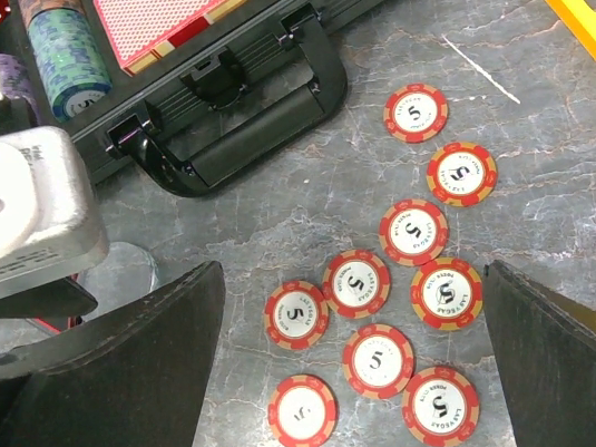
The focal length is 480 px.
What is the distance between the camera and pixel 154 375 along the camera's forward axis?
103 mm

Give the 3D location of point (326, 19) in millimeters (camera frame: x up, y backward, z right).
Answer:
(123, -287, 18)

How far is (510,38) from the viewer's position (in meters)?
0.284

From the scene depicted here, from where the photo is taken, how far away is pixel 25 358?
0.082 meters

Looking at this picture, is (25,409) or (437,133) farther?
(437,133)

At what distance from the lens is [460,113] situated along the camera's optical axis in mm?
284

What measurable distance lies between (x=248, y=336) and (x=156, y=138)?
131 mm

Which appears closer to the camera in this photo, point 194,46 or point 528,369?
point 528,369

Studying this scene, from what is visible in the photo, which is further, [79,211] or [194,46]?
[194,46]

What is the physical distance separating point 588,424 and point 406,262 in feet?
0.638

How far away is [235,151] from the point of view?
307mm

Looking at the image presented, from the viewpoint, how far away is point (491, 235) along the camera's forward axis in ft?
0.849

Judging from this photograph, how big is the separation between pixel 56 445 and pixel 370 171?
0.802ft

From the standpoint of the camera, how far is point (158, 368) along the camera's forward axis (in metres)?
0.104

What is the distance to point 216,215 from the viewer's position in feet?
1.064

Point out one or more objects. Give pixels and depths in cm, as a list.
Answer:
- card deck (172, 3): 29.5 cm

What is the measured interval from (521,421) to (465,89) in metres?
0.224

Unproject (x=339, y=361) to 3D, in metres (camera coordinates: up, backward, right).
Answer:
(-0.078, -0.272, 0.024)
